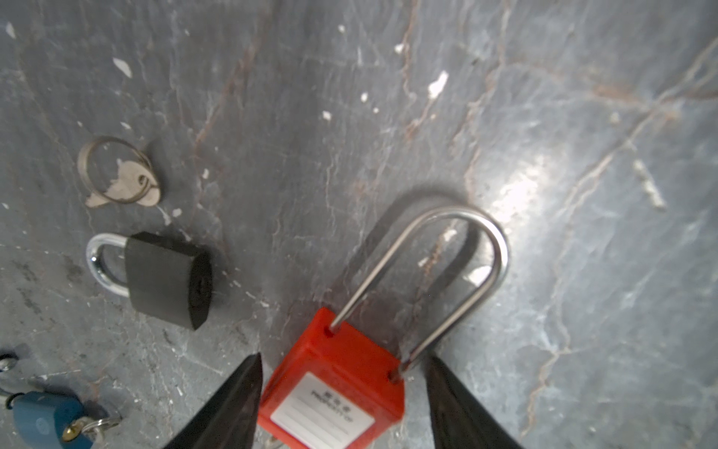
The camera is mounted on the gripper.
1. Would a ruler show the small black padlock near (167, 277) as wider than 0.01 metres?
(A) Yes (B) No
A
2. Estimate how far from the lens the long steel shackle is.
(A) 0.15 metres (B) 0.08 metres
B
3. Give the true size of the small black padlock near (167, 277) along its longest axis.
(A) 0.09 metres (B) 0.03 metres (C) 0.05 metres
C
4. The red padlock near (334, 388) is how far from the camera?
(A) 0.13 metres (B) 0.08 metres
B
